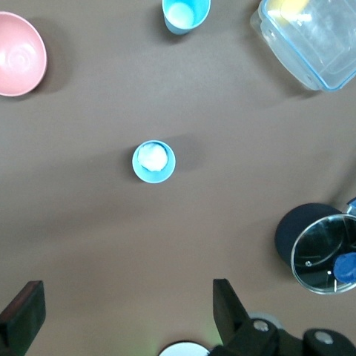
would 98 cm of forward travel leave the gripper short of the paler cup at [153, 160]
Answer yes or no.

no

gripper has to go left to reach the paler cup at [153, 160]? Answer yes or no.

no

